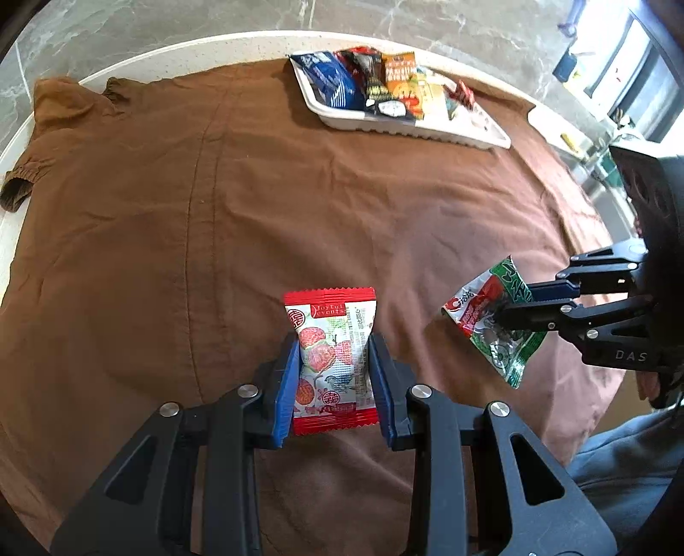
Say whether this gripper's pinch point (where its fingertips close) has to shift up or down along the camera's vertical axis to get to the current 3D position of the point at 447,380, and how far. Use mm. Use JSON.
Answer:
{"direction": "down", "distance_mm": 33}

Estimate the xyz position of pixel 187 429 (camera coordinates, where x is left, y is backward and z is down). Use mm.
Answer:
(45, -62, 47)

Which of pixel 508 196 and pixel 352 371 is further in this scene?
pixel 508 196

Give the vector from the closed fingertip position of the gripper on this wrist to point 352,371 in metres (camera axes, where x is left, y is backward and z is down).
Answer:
(-0.008, 0.015, 0.010)

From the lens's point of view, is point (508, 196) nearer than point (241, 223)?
No

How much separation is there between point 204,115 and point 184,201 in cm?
12.2

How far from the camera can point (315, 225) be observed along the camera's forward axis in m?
0.18

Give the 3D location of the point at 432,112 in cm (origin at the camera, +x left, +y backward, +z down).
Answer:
(-11.4, -25.0, -18.7)

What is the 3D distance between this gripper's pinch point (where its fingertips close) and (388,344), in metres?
0.04

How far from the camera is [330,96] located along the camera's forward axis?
0.23 m

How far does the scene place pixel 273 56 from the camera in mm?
276

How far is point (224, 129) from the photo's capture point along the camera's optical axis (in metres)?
0.21

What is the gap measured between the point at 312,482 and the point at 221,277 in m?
0.13

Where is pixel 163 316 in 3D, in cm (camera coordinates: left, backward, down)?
(10.0, -13.1, 2.5)

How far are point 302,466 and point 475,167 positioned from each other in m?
0.33

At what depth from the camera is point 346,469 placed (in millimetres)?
116

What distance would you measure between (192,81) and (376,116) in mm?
249

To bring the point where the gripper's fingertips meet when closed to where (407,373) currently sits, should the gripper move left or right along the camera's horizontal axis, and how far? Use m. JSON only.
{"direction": "right", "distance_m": 0.028}

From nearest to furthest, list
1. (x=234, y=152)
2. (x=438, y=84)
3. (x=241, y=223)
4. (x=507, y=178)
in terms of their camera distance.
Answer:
(x=241, y=223)
(x=234, y=152)
(x=438, y=84)
(x=507, y=178)

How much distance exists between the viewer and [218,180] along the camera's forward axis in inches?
7.06

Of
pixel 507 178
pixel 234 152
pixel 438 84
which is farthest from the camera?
pixel 507 178

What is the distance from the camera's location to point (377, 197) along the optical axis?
201mm

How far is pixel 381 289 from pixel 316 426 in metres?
0.09

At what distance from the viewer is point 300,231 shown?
0.571 feet

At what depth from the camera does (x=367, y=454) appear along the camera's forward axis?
0.12m

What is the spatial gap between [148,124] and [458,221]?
1.080 ft
